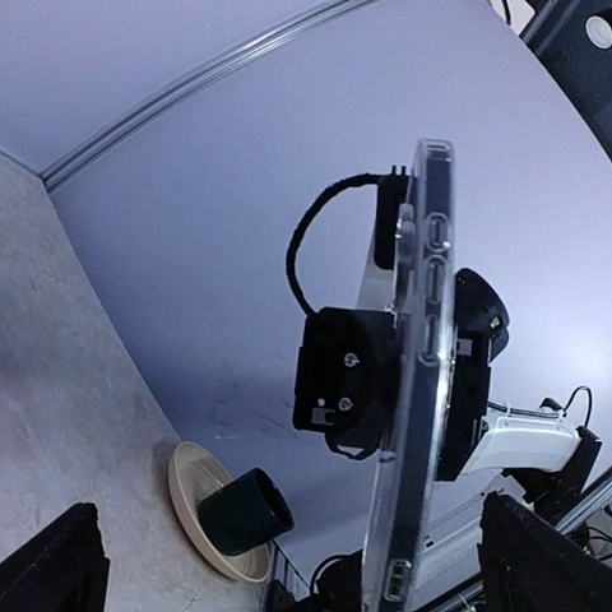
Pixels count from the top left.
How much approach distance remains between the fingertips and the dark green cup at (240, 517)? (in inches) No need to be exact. approximately 10 in
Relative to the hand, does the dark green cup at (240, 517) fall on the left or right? left
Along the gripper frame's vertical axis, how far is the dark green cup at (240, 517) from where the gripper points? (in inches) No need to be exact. 13 in down
